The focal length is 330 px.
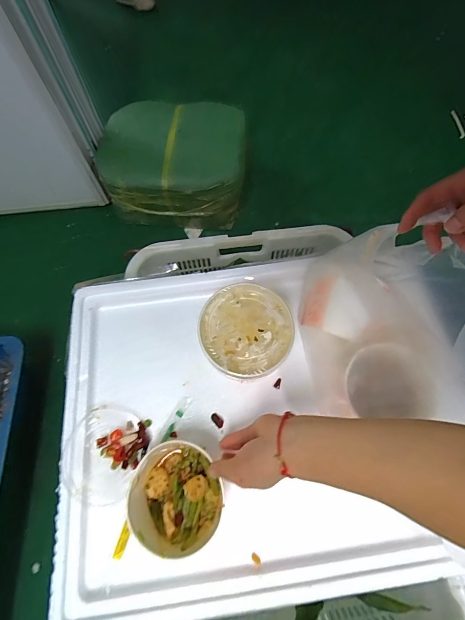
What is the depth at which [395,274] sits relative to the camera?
0.501 m

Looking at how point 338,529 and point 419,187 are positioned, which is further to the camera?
point 419,187

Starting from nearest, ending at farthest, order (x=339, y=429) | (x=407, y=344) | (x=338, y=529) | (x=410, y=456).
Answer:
(x=410, y=456) → (x=339, y=429) → (x=407, y=344) → (x=338, y=529)

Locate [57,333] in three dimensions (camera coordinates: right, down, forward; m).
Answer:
(-0.528, 0.056, 1.016)

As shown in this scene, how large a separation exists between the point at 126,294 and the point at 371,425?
1.432 ft

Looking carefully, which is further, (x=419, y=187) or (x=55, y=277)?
(x=419, y=187)

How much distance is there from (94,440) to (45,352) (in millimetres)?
590

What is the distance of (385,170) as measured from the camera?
4.284 feet

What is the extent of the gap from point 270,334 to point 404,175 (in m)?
1.240

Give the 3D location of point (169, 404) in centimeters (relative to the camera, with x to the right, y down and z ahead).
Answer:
(-10.1, 14.0, 55.4)

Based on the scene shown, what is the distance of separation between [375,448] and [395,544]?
0.277 meters

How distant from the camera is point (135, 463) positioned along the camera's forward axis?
0.529 m

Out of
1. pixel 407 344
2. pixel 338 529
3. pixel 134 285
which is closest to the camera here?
pixel 407 344

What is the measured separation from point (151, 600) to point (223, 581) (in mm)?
90

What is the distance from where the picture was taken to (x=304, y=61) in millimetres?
1500

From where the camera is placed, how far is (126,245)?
110.9cm

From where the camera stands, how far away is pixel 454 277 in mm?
431

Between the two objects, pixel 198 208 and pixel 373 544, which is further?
pixel 198 208

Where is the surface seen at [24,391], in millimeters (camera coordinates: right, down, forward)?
(-583, 211, 964)

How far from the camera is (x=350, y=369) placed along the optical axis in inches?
18.63

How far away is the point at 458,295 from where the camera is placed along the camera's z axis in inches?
16.88

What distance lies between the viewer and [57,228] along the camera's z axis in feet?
3.734

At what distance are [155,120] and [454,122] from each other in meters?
1.193
